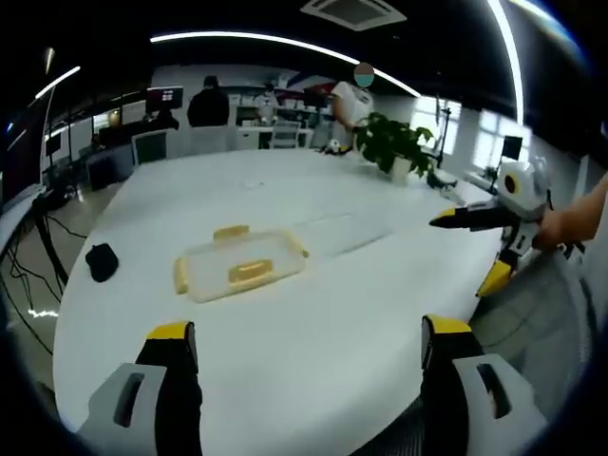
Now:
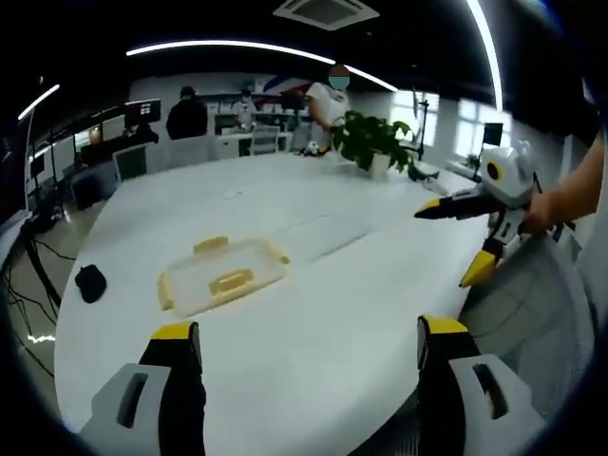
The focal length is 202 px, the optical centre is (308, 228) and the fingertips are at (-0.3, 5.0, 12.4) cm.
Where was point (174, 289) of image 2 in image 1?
[191, 273]
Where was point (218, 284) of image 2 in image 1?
[237, 272]
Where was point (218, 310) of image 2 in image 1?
[233, 298]
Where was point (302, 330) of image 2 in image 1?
[317, 324]
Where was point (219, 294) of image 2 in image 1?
[238, 283]
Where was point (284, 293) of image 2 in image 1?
[302, 286]
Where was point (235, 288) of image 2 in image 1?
[254, 277]
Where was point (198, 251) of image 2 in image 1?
[217, 237]
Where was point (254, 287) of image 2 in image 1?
[272, 278]
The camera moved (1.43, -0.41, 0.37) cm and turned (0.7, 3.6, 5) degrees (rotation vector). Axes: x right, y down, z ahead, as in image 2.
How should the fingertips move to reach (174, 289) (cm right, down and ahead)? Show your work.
In image 1: (191, 273)
Lens distortion: too large to triangulate
Estimated depth ≈ 23.2 cm
Right of the camera ≈ -19.0 cm
Down from the camera ≈ 8.6 cm
Offset = (right, down, depth) - fingertips = (-19.0, 8.6, 23.2) - (-0.3, 5.0, 12.4) = (-18.7, 3.6, 10.8) cm
Would closing now pinch that exact spot? no
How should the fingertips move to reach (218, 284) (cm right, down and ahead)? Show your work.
In image 1: (237, 272)
Lens distortion: small
Corrected for the turn = (237, 272) rotated by (-0.7, -3.6, -5) degrees = (227, 282)
Parallax in x = 227 - 218 = 9 px, too small to triangulate
Estimated depth ≈ 22.0 cm
Right of the camera ≈ -11.0 cm
Down from the camera ≈ 6.7 cm
Offset = (right, down, depth) - fingertips = (-11.0, 6.7, 22.0) - (-0.3, 5.0, 12.4) = (-10.7, 1.7, 9.6) cm
Would closing now pinch that exact spot? no
